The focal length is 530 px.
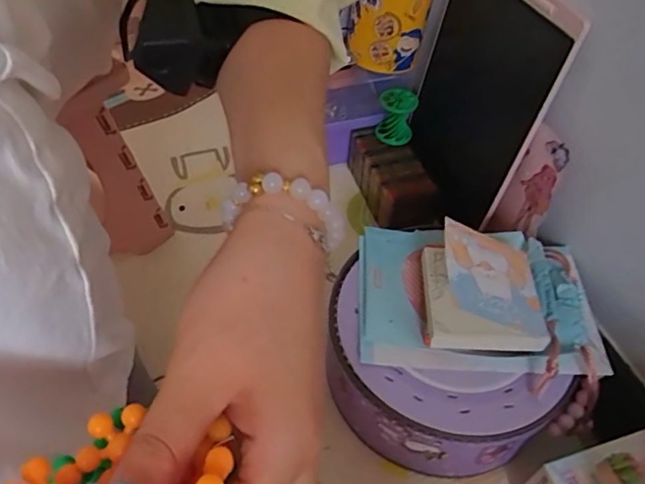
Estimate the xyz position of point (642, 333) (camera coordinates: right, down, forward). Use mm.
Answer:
(262, 75, 433)

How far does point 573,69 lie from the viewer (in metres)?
0.418

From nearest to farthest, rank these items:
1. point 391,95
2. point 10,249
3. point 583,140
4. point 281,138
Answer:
point 10,249
point 281,138
point 583,140
point 391,95

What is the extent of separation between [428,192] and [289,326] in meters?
0.423

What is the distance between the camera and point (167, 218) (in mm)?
632

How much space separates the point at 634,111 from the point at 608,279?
0.563ft

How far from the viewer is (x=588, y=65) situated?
0.388 metres

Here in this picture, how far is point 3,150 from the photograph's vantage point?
176 millimetres

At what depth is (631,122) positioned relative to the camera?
0.325 metres

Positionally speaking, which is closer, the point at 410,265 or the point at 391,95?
the point at 410,265

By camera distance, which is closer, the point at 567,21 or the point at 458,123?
the point at 567,21

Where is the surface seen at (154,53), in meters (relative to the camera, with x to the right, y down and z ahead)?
(-0.080, -0.090, 0.252)

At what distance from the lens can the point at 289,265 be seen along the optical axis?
0.193 m

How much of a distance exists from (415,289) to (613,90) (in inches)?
8.25

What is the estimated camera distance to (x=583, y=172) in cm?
42.0

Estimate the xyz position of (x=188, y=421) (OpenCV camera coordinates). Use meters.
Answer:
(-0.043, 0.057, 0.168)

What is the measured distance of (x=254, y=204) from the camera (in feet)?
0.664

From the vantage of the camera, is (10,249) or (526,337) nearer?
(10,249)

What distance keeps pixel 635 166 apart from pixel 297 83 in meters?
0.231

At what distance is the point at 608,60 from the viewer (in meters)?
0.352

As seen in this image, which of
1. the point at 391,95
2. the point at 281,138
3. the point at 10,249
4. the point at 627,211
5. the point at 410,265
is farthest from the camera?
the point at 391,95

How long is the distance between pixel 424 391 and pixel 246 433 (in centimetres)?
25.0

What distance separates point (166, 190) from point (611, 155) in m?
0.500
